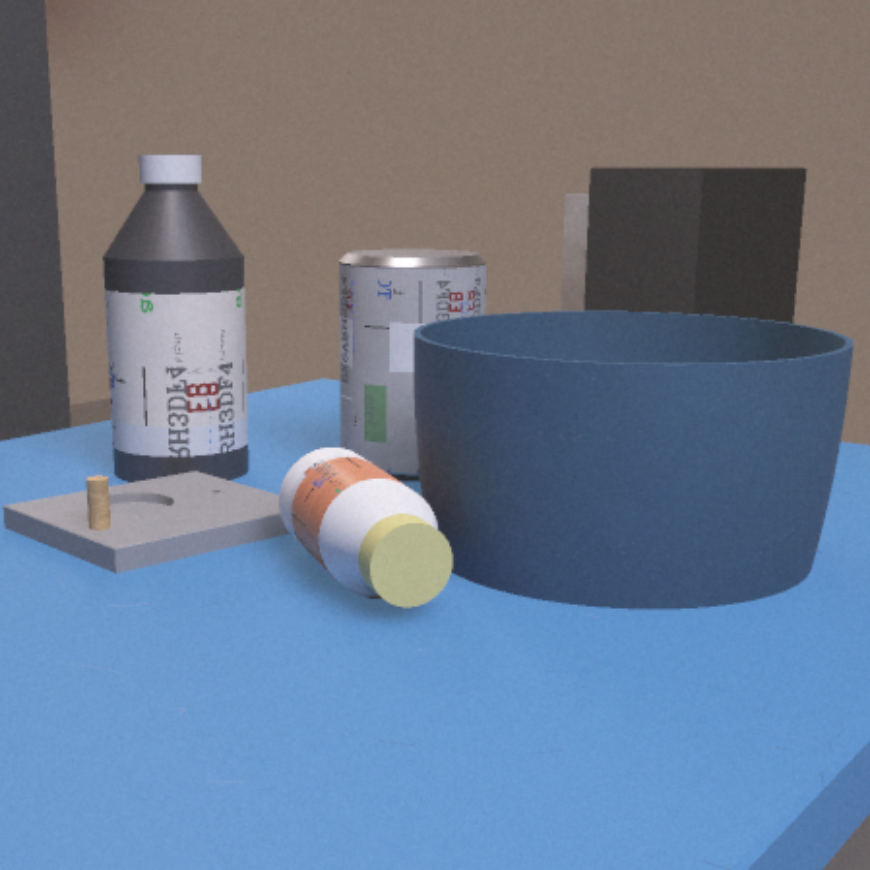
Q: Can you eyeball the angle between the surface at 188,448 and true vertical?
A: about 0 deg
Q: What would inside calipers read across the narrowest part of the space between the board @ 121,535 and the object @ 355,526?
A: about 2.2 cm
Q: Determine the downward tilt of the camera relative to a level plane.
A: about 11 deg
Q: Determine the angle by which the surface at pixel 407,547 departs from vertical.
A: about 0 deg
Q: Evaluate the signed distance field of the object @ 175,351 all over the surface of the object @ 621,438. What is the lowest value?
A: about 12.7 cm
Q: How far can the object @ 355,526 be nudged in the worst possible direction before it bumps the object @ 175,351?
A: about 12.9 cm
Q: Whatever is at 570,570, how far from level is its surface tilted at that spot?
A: about 82 deg
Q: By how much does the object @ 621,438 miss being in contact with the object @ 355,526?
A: about 1.0 cm
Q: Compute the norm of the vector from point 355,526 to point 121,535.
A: about 11.5 cm
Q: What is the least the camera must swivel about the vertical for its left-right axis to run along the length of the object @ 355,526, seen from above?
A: about 69 deg
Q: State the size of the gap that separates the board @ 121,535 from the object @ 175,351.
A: about 1.2 cm
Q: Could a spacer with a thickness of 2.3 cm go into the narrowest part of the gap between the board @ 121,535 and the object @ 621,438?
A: yes
